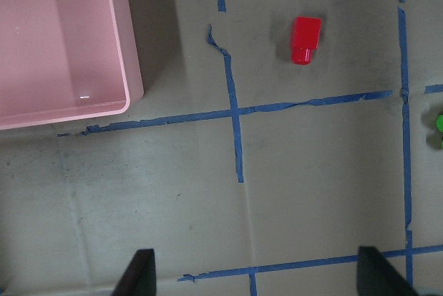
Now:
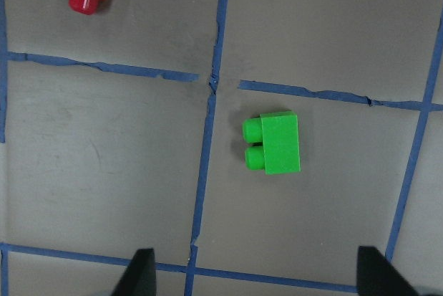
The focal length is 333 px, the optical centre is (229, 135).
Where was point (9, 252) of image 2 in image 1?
[256, 274]
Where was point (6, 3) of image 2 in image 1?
[233, 72]
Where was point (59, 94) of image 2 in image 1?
[283, 132]
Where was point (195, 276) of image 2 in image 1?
[413, 256]
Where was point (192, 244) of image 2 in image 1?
[407, 229]
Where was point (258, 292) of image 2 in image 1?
out of view
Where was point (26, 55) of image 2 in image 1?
[253, 108]
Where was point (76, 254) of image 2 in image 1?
[312, 261]
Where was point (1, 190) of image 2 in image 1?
[244, 222]
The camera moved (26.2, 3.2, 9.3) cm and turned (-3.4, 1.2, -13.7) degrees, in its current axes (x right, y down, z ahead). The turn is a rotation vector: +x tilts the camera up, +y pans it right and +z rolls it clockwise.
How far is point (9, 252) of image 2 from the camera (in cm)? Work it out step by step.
Match in image 1: (256, 274)
Lens distortion: small
Without the rotation = (256, 274) rotated by (3.4, -1.2, 13.7) degrees = (218, 253)
Shift in x = 218 − 9 = 209 px
Pixels from centre = 218 − 229 = -11 px
Depth = (focal length × move right − pixels from centre × move ahead) ÷ shift = (333 × 26.2 − (-11) × 9.3) ÷ 209 = (8724.6 − (-102.3)) ÷ 209 = 8826.9 ÷ 209 = 42.2 cm
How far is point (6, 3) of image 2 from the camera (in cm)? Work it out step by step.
Match in image 1: (233, 72)
Lens distortion: small
Without the rotation = (233, 72) rotated by (3.4, -1.2, 13.7) degrees = (243, 53)
Shift in x = 243 − 6 = 237 px
Pixels from centre = 243 − 229 = 14 px
Depth = (focal length × move right − pixels from centre × move ahead) ÷ shift = (333 × 26.2 − 14 × 9.3) ÷ 237 = (8724.6 − 130.2) ÷ 237 = 8594.4 ÷ 237 = 36.3 cm
